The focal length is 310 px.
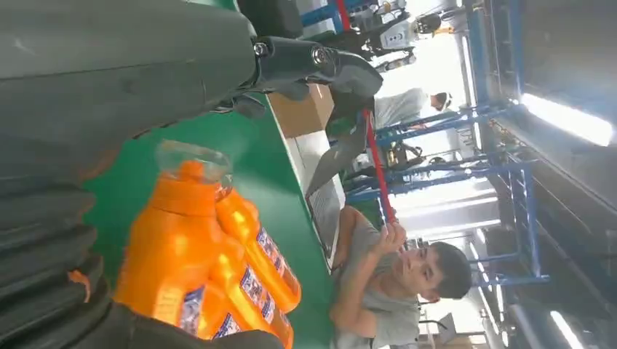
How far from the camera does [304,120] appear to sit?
0.845 m

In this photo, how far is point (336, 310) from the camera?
883mm

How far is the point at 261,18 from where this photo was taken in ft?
2.623

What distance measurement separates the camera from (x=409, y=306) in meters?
0.936

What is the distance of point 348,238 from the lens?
1.115 meters

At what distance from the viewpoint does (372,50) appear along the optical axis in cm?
251.7

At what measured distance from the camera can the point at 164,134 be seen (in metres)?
0.449

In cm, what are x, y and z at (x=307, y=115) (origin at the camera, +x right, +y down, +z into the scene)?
(-1.5, -16.2, 83.9)

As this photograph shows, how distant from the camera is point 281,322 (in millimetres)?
502

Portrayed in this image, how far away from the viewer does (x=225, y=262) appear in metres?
0.418
